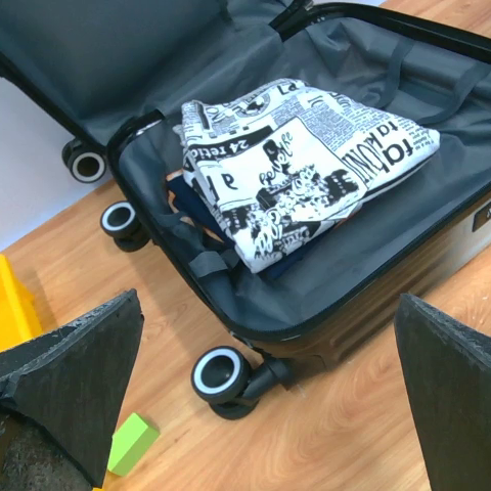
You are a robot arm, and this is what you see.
If the black wheel at pixel 221,373 is to end up where the green block at pixel 132,441 is now, must it go right or left in the camera view?
left
To remove the green block at pixel 132,441 from the shot by discarding one half, left or right, which half goes?
left
